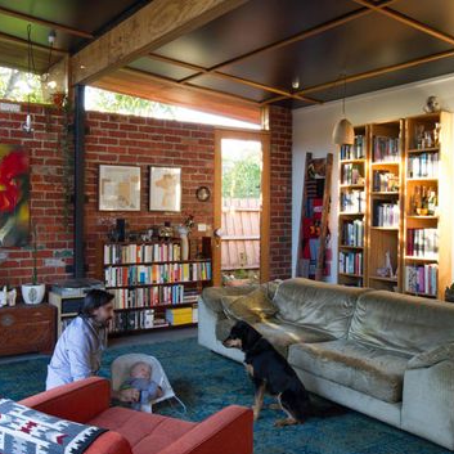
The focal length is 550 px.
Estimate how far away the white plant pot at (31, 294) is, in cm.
573.4
